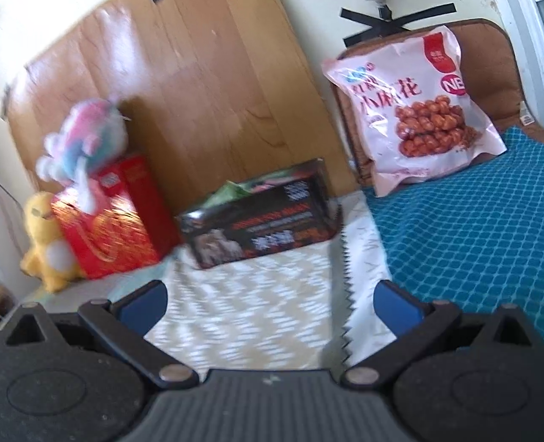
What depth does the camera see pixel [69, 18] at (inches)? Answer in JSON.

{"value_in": 18.1}

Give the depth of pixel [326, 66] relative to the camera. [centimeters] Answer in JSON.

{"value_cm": 43.5}

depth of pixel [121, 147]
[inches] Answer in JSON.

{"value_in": 19.3}

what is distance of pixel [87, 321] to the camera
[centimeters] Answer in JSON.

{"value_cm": 7.2}

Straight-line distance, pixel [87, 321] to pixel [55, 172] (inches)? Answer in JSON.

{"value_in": 21.0}

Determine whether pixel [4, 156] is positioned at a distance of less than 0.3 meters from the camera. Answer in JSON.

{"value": false}

